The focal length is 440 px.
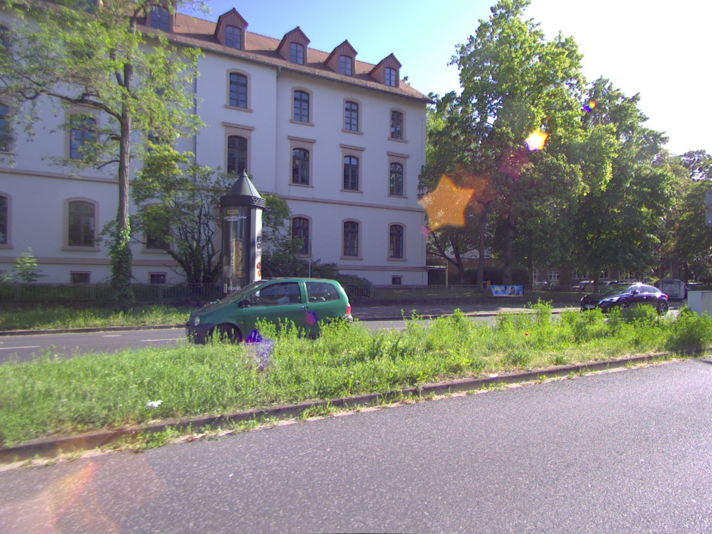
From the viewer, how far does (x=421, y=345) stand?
7.29 metres

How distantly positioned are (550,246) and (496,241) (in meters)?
5.00

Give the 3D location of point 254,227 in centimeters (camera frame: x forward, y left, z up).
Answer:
(1665, 383, 144)

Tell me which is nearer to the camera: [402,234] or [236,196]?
[236,196]

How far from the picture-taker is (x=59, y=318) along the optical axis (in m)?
13.6

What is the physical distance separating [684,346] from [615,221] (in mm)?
26753

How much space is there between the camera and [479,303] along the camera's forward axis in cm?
2381

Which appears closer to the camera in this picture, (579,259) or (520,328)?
(520,328)

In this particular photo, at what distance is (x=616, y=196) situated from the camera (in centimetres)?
2991

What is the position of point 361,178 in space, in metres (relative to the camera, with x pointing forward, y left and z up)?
(29.16, -0.35, 5.68)

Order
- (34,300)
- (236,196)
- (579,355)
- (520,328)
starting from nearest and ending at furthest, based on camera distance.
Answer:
(579,355) < (520,328) < (236,196) < (34,300)

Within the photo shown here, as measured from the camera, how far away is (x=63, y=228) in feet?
71.9

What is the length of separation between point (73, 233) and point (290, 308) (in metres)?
24.0

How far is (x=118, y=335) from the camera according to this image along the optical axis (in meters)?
11.3

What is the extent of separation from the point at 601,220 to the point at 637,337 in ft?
86.8

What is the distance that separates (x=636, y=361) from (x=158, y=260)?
883 inches

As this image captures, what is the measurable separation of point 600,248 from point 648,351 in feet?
89.5

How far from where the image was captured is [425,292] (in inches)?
1011

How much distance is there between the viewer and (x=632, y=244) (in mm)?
32247

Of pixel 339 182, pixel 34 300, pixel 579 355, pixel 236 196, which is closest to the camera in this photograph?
pixel 579 355

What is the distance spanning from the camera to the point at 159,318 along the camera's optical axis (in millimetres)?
14593

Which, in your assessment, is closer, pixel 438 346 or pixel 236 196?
pixel 438 346

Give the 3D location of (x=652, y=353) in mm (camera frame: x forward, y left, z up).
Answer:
(7606, -5261, -1478)
